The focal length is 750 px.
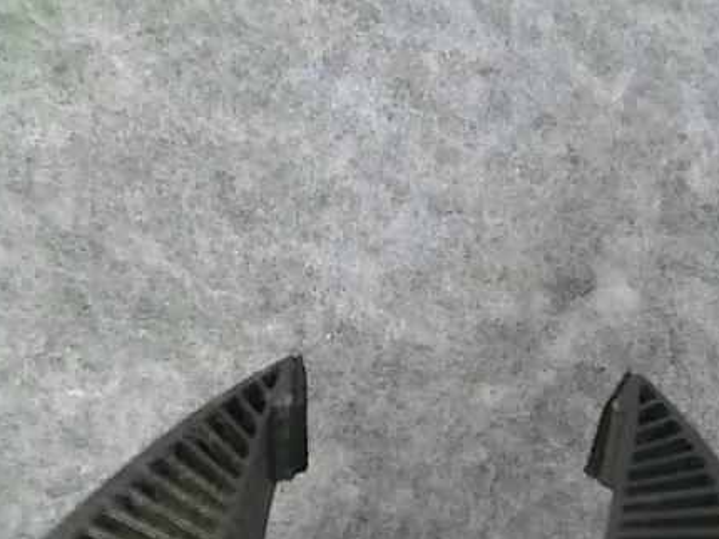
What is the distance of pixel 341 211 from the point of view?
0.543 feet

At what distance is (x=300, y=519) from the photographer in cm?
14.7

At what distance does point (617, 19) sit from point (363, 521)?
137mm

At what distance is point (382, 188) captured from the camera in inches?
6.64

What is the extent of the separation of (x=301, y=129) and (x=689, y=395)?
0.106m

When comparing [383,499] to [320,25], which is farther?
[320,25]

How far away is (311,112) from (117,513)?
105mm

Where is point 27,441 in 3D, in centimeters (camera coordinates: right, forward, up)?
(-6.2, 14.2, -3.2)

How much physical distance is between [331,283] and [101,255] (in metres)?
0.047

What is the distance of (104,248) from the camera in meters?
0.153

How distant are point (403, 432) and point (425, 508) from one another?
0.015 metres

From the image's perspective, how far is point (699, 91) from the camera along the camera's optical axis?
7.46 inches

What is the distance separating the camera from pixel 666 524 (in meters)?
0.095

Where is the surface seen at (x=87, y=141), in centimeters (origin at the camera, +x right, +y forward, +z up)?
(-5.6, 15.8, 2.7)

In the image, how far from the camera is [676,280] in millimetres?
176

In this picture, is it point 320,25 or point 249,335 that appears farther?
point 320,25

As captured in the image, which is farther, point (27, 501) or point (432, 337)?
point (432, 337)

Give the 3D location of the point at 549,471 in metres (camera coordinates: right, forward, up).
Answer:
(0.040, 0.158, -0.042)

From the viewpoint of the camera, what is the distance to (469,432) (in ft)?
0.515

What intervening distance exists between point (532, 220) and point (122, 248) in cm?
9.0

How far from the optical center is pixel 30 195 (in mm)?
153
